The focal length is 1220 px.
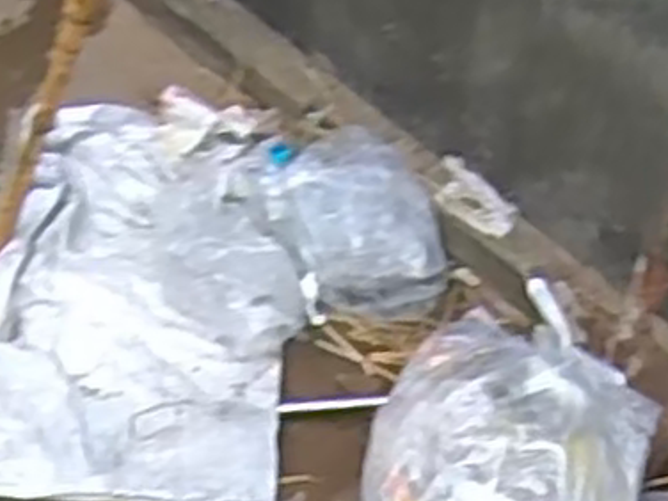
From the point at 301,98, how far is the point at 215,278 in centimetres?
44.6

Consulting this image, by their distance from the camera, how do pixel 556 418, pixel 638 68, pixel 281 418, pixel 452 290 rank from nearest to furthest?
pixel 556 418, pixel 638 68, pixel 281 418, pixel 452 290

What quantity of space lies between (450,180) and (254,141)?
0.339 meters

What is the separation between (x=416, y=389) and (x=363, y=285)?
391 mm

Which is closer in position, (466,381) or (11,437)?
(466,381)

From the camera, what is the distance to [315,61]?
207.0cm

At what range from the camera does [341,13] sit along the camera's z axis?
195.7cm

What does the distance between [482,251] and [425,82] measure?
0.271 meters

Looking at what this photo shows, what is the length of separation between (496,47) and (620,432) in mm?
586

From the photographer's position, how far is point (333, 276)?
72.64 inches

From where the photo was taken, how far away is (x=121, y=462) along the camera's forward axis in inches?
64.35

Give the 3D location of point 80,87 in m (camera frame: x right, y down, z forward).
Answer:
(-0.471, -0.303, 2.252)

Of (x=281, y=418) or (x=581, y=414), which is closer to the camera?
(x=581, y=414)

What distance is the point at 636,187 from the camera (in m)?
1.640

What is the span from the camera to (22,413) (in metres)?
1.687

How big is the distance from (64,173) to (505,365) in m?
0.889

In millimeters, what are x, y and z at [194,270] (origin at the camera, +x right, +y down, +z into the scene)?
(-203, 30, 1768)

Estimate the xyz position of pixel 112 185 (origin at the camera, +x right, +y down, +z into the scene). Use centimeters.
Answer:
(-36.6, -10.8, 200.1)

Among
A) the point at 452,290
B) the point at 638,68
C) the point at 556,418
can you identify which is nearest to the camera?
the point at 556,418

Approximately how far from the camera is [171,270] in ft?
5.866

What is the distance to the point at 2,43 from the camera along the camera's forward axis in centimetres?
236.2

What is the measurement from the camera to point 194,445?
1.651 m

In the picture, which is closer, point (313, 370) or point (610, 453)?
point (610, 453)
